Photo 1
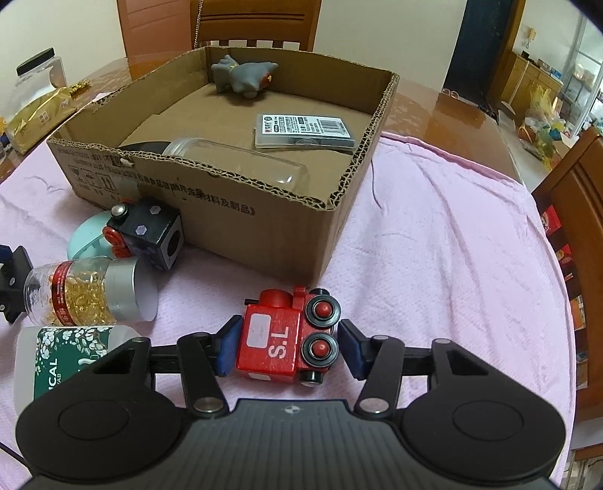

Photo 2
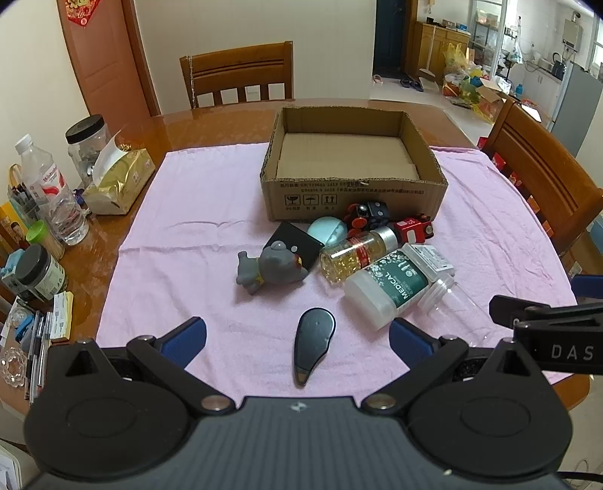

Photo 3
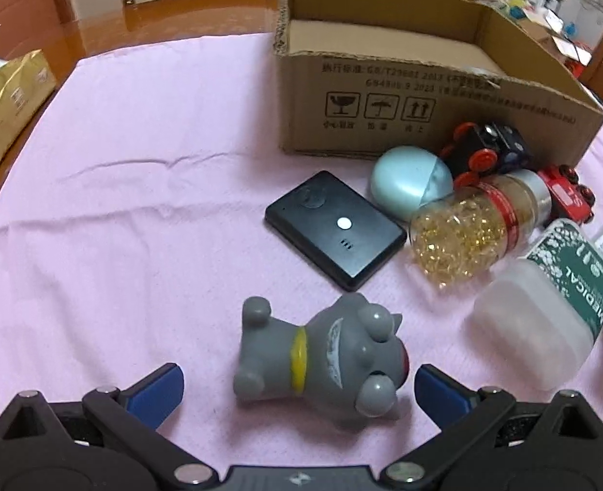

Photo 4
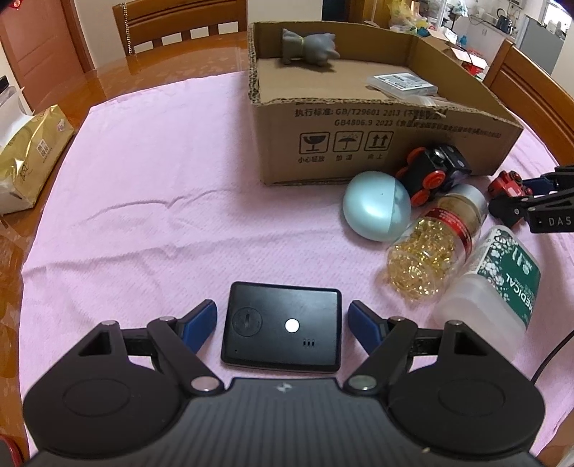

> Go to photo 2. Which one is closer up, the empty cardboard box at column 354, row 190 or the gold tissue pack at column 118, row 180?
The empty cardboard box.
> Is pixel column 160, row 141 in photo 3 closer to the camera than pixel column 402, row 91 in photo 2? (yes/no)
Yes.
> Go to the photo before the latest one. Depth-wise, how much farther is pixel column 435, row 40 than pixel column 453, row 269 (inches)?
~8 in.
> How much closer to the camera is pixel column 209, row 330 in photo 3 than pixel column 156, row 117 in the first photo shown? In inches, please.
4 in.
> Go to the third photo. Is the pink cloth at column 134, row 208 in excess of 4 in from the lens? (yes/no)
Yes.
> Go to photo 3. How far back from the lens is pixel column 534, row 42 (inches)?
~10 in.
